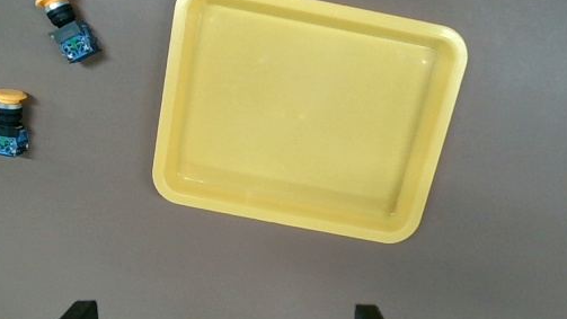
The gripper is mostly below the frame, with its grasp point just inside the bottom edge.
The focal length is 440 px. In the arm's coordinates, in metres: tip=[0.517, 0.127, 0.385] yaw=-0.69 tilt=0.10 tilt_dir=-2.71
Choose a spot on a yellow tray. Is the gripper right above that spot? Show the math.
Yellow tray: pixel (308, 108)
Where the gripper would land: (261, 139)
Offset right in the image ≈ 0.058 m
Offset up in the image ≈ 0.038 m
Image right, in the arm's axes = (cos(yaw), sin(yaw)) = (cos(-0.69), sin(-0.69)) = (0.771, -0.637)
Image up, in the arm's axes = (-sin(yaw), cos(yaw)) = (0.637, 0.771)
Move = offset right × image right + offset up × image up = 0.058 × (0.771, -0.637) + 0.038 × (0.637, 0.771) = (0.069, -0.008) m
Goal = tip + move = (0.517, 0.127) + (0.069, -0.008) = (0.586, 0.119) m
Length of the move = √(0.069² + (-0.008)²) = 0.069 m
Lined up (within 0.02 m)? 0.069 ≥ 0.02, so no
